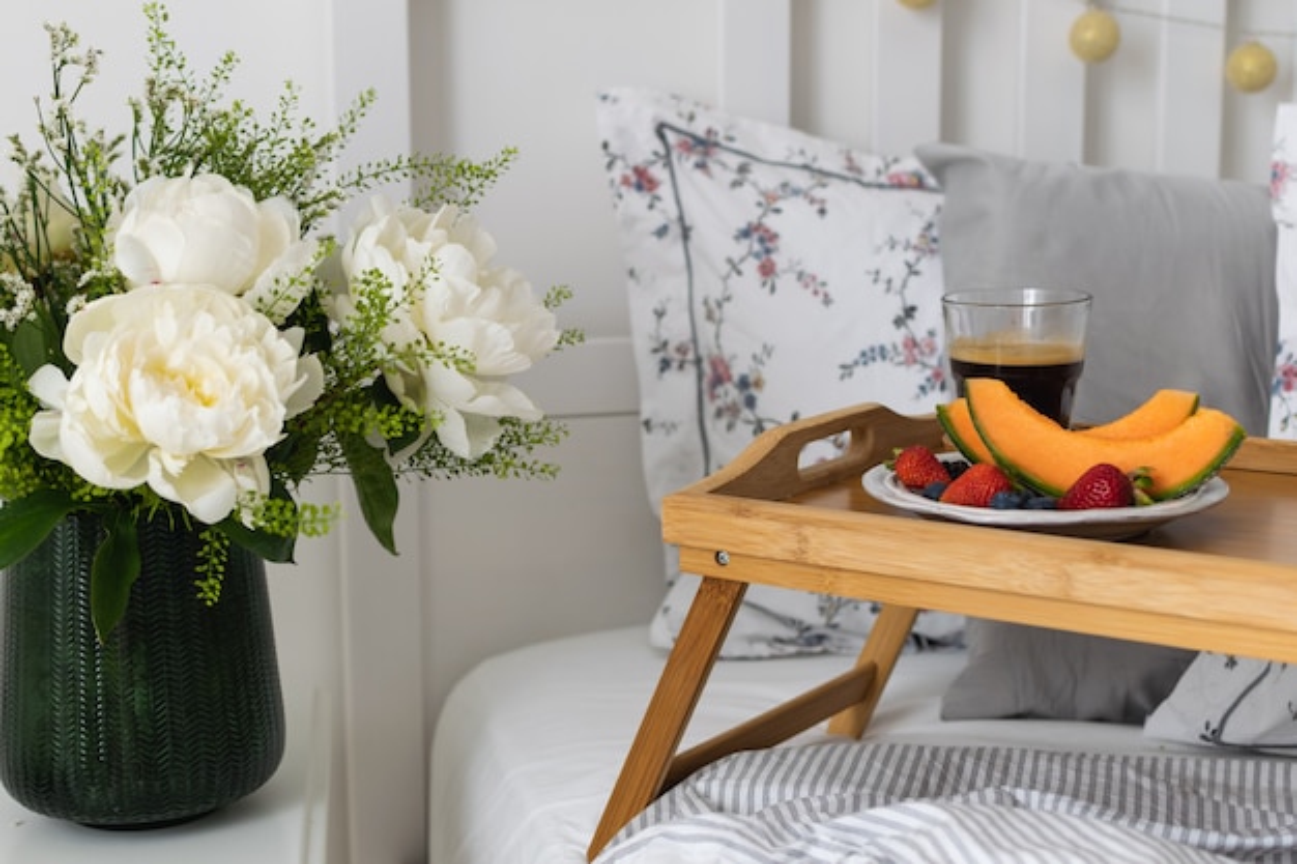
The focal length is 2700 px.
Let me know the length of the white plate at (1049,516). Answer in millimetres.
approximately 207 mm
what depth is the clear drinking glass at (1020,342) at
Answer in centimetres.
approximately 179.2 cm
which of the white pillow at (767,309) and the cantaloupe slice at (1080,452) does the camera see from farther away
the white pillow
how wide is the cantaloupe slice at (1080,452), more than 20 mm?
yes
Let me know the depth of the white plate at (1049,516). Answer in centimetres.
approximately 158.8 cm
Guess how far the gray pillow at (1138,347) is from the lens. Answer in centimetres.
approximately 212.6 cm
